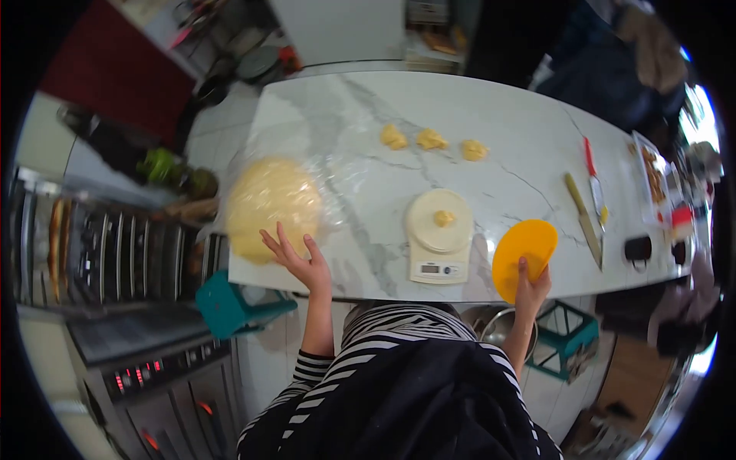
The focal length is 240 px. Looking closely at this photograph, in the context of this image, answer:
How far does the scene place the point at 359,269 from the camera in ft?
1.623

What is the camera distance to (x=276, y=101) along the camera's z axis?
0.559 meters

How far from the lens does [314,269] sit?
0.387 metres

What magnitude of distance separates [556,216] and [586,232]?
117 millimetres

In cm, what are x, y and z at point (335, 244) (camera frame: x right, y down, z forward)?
(-7.0, 2.1, 50.5)

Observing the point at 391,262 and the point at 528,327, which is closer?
the point at 528,327

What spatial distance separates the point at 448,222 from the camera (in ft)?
1.414

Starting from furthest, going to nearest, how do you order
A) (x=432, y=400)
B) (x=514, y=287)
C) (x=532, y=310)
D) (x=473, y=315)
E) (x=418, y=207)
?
(x=473, y=315) > (x=418, y=207) > (x=514, y=287) > (x=532, y=310) > (x=432, y=400)

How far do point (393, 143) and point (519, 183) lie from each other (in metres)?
0.320

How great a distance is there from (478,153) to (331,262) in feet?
1.345

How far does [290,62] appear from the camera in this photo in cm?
139.3

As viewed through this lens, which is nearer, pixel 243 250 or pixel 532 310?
pixel 532 310

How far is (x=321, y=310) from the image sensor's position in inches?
15.55

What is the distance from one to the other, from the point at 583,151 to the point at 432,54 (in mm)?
1159

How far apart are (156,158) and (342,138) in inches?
58.97

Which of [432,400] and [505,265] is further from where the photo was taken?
[505,265]

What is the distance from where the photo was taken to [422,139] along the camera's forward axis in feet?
1.615

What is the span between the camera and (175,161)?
119.5 centimetres

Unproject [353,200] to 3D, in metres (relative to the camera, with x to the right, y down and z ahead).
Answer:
(-0.032, -0.074, 0.510)

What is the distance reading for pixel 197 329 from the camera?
0.874 m

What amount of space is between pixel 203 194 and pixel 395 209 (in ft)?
4.640

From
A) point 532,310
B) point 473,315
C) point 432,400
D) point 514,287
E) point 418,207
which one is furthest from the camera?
point 473,315

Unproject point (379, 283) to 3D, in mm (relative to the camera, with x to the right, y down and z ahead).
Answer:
(23, 101, 486)
